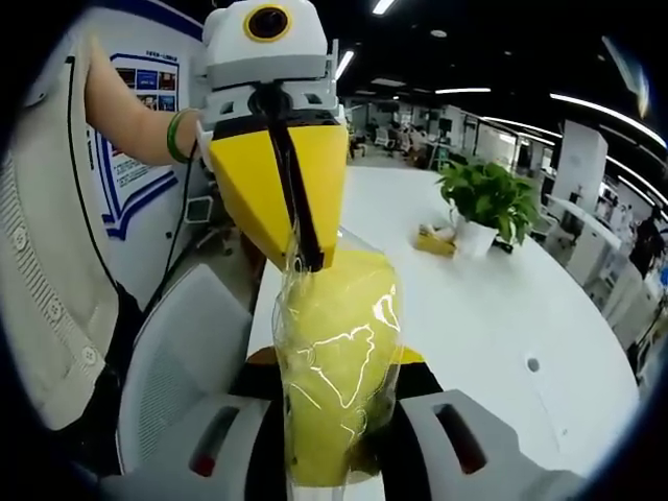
What's the camera depth reading for the bench seen at (491,313)? Answer in a sentence.
It's 43.8 centimeters away.
camera to point (385,102) distance pls
Answer in a sentence.
The depth is 510.0 centimeters.
Estimate the camera's range to point (217,285). Tell me briefly.
Looks like 37.5 centimeters.
Give the depth of point (174,168) relative to the camera. Answer in a sentence.
I'd estimate 154.1 centimeters.
Next, the distance between point (485,173) and the bench seen at (491,313). Tell me briefly.
Best guess: 38.5 centimeters.
Looking at this photo, what's the depth of point (485,173)? Tell me briefly.
Depth: 49.9 centimeters.
